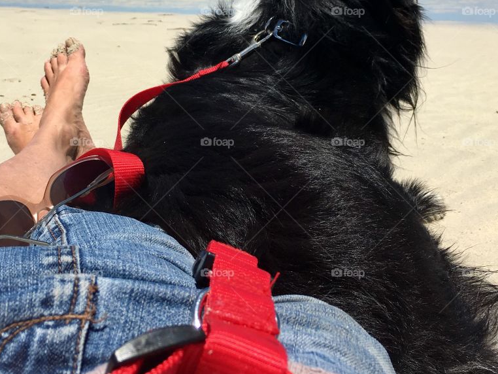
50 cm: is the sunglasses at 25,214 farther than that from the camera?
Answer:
yep
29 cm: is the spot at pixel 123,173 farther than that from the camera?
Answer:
yep
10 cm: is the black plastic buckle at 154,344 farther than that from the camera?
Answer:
yep
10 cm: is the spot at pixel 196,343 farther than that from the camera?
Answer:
yep
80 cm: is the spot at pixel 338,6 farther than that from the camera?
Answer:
nope
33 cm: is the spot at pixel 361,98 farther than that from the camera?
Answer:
yep
